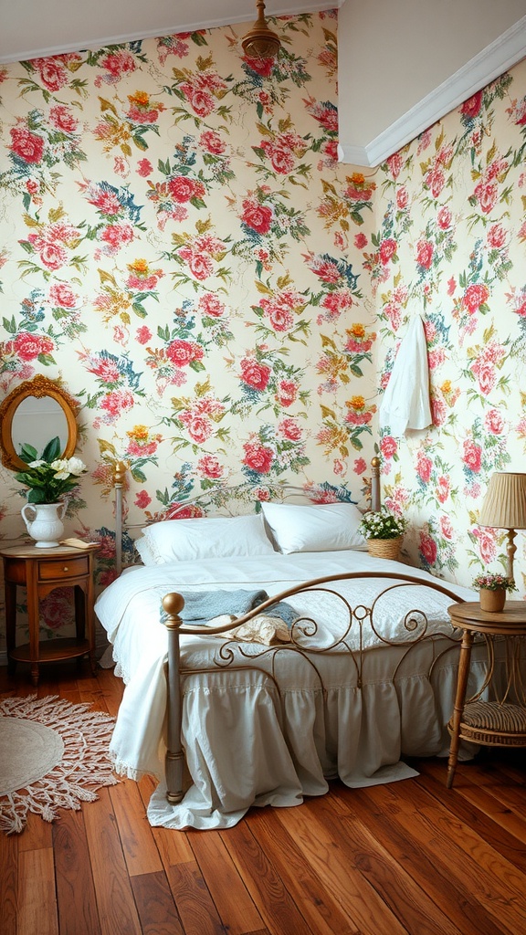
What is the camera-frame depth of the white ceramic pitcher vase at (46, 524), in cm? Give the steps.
Edge pixels: (43, 504), (43, 548)
Real size parallel to the image plane ≈ 22.3 cm
Apparent size = 548 - 504 = 44 px
Focal length ≈ 770 px
Distance from the camera = focal length × real size / apparent size = 770 × 22.3 / 44 = 390.2 cm
